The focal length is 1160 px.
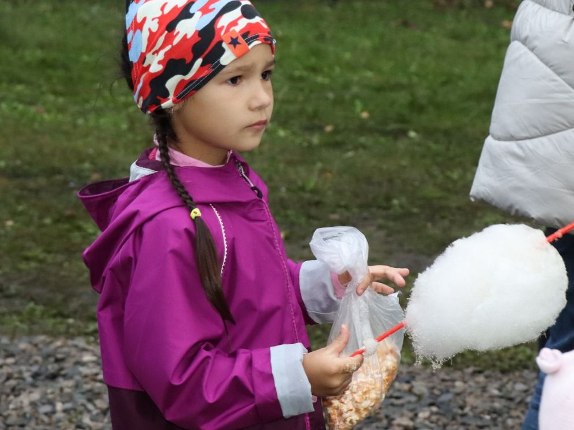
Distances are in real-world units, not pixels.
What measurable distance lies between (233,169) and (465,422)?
2285 millimetres

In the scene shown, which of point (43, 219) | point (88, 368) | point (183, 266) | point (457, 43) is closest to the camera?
point (183, 266)

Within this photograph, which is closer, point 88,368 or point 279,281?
point 279,281

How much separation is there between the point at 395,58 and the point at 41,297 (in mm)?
6126

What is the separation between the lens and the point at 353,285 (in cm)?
234

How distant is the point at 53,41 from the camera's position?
11.1 meters

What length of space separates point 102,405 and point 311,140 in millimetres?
4232

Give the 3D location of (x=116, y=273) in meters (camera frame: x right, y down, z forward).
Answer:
(-0.31, 0.11, 2.16)

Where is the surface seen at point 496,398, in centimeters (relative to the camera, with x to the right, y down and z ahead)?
(82, 72, 452)

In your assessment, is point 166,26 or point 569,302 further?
point 569,302

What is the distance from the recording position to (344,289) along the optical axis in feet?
7.98

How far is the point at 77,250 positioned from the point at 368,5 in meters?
8.25

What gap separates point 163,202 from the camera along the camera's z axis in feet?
7.07

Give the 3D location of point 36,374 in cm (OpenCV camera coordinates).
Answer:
(-100, 64, 472)

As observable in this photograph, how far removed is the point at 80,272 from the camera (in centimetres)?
588

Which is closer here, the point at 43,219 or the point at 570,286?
the point at 570,286

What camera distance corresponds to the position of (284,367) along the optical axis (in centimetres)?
205

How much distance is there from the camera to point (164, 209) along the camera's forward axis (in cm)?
213

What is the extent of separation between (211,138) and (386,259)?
12.5 ft

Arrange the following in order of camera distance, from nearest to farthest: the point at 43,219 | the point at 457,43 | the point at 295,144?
the point at 43,219, the point at 295,144, the point at 457,43

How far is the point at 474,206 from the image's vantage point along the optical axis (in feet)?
22.7

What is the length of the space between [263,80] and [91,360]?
2786 millimetres

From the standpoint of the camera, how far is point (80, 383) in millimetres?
4625
